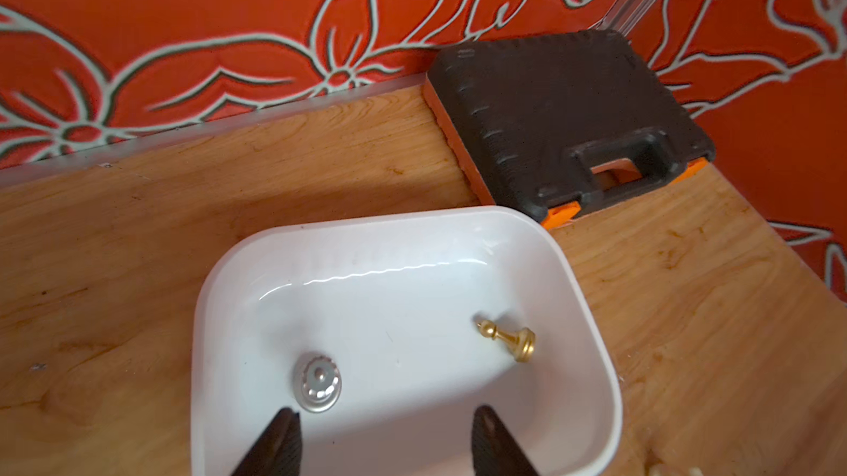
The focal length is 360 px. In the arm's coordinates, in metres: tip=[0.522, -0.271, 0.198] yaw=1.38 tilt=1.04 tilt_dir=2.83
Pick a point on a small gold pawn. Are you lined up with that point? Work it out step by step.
Small gold pawn: at (519, 342)
Spot straight below the gripper: (330, 445)
Offset right in the picture ~ 0.133 m
Offset up in the picture ~ 0.062 m
Picture right, in the arm's axes = (cos(yaw), sin(yaw)) = (cos(1.38), sin(1.38)) = (0.190, 0.982)
Picture up, in the arm's axes = (-sin(yaw), cos(yaw)) = (-0.982, 0.190)
Move = offset right * picture right + offset up * picture up = 0.133 * (0.190, 0.982) + 0.062 * (-0.982, 0.190) = (-0.036, 0.142) m
Goal = tip + move = (0.522, -0.271) + (-0.036, 0.142) = (0.486, -0.129) m
Length of the move = sqrt((-0.036)**2 + 0.142**2) = 0.146 m
Lined up (within 0.02 m)? 0.146 >= 0.02, so no
